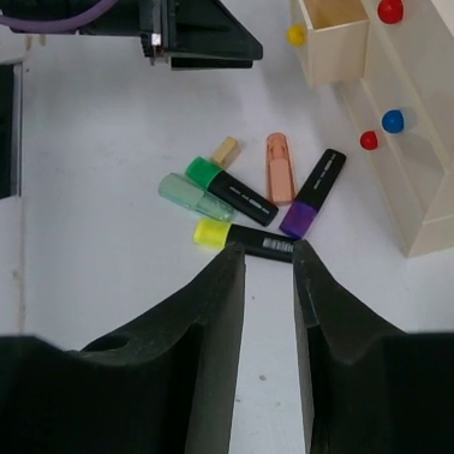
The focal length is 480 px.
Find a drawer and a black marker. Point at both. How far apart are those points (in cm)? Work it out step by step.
Drawer: pixel (324, 10), depth ≈ 44.2 cm
Black marker: pixel (209, 175), depth ≈ 48.2 cm
Difference across the image ≈ 19.1 cm
Depth difference = 48.2 - 44.2 = 4.0 cm
Straight-line distance = √(difference across the image² + depth difference²) = √(19.1² + 4.0²) = 19.5 cm
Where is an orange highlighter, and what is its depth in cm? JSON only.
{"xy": [281, 192], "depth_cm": 47.3}
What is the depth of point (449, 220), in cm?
38.1
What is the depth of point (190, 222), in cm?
47.6
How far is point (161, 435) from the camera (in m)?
0.06
